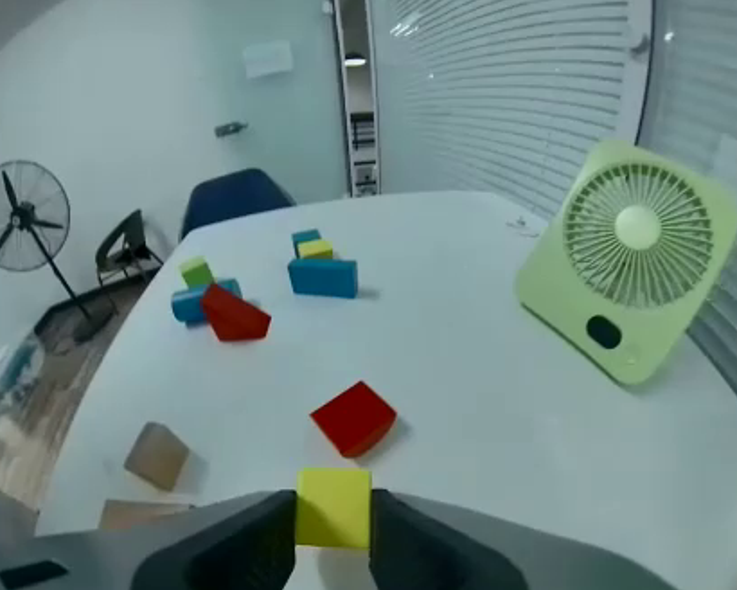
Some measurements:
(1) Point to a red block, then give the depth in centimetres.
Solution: column 355, row 420, 12.8 cm
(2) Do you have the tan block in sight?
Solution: Yes.
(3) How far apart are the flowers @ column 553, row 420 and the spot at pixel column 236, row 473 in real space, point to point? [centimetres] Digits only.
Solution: Not visible.
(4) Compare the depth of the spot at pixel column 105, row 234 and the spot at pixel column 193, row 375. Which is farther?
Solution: spot at pixel column 105, row 234
